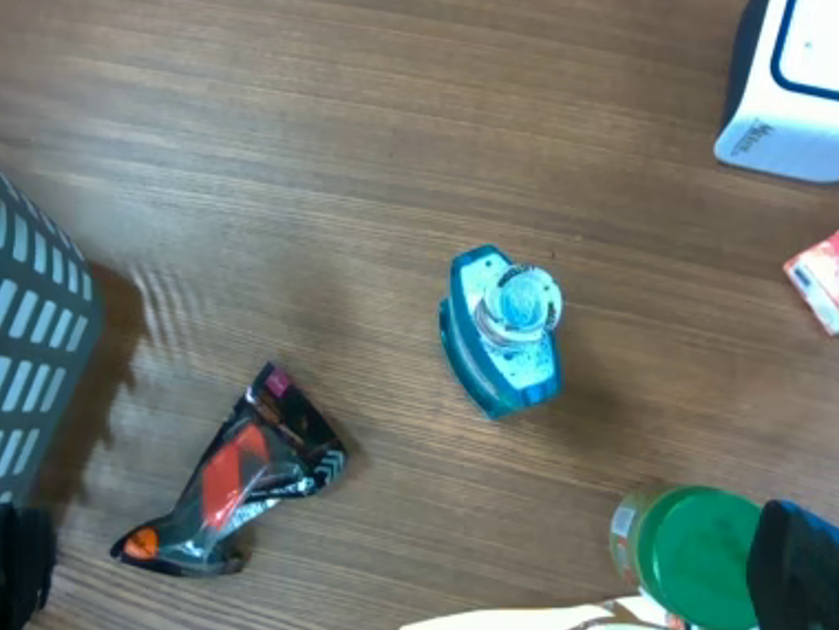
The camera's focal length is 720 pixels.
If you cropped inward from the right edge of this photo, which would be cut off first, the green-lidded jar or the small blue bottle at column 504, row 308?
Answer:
The green-lidded jar.
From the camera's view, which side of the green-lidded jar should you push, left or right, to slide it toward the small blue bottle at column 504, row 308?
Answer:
Right.
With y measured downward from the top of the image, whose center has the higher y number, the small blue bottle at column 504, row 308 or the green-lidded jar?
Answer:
The green-lidded jar.
